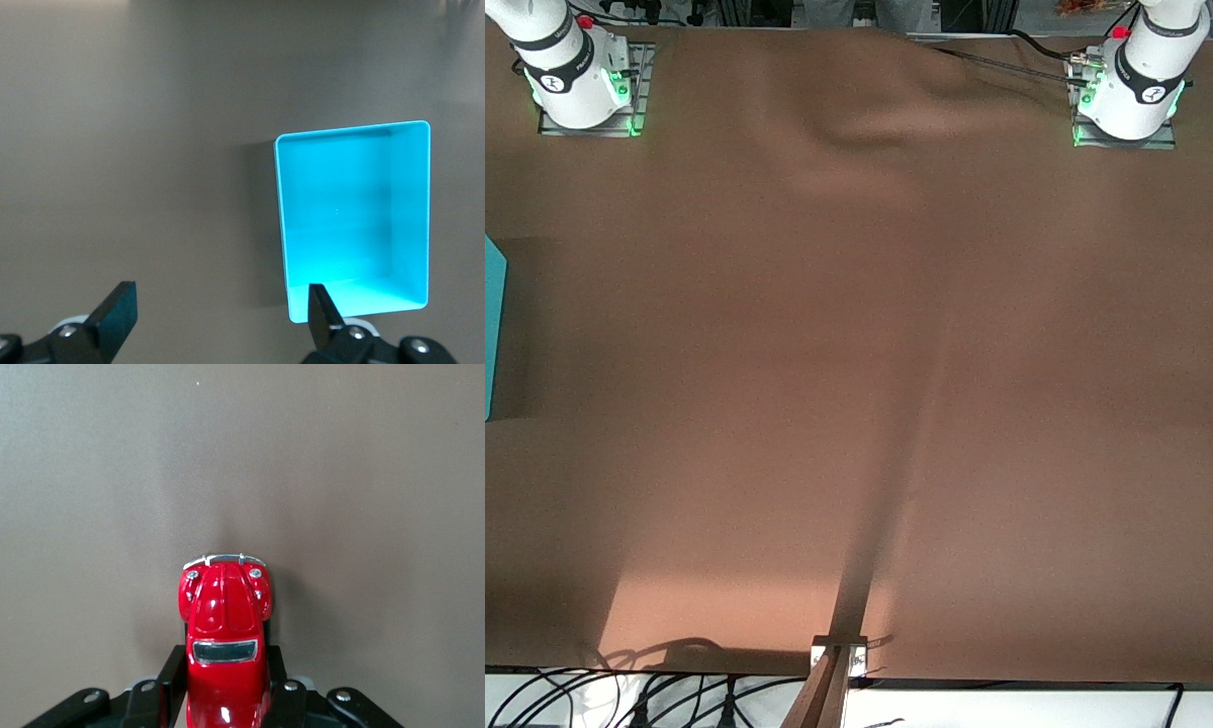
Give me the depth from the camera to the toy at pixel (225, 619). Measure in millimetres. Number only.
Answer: 134
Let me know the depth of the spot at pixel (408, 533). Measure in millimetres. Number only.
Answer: 154
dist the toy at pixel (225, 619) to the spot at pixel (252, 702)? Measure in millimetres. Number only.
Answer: 41
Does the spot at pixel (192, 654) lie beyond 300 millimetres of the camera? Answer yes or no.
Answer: no
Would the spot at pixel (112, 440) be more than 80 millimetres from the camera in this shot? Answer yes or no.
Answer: yes
